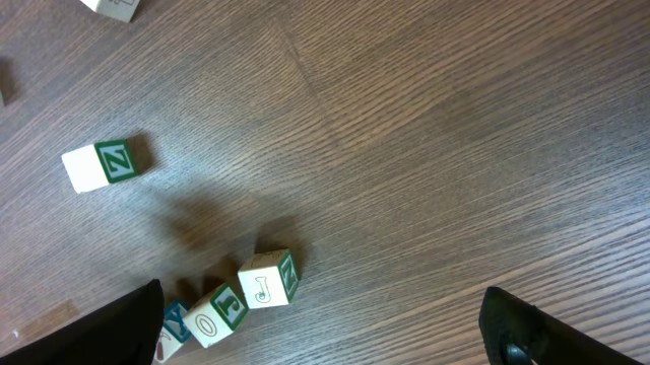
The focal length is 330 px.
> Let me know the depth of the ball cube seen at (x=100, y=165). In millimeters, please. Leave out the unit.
224
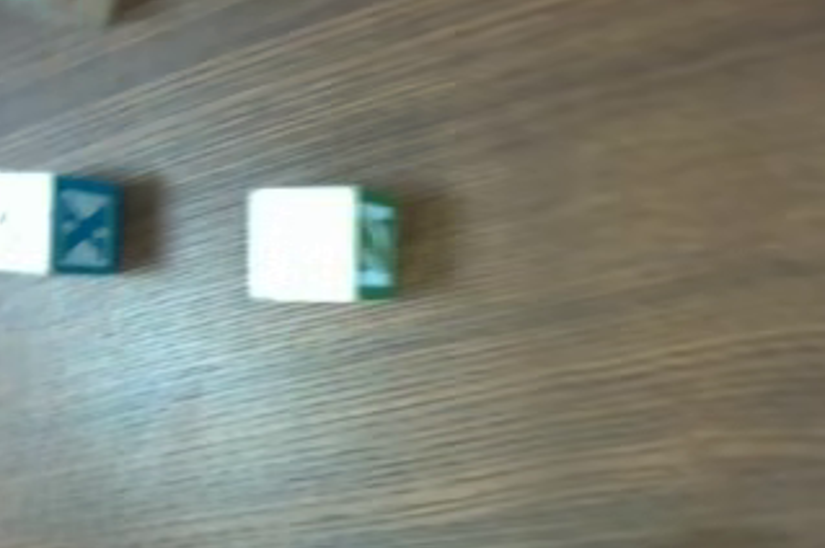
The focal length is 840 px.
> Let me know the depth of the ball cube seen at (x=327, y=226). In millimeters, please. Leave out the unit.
218
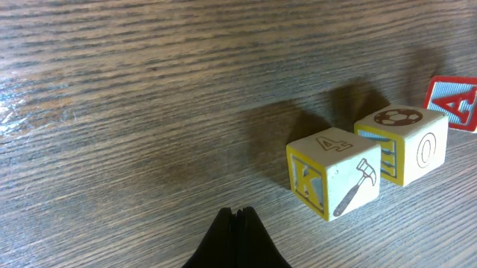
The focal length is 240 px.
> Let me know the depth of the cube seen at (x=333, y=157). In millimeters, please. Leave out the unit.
102
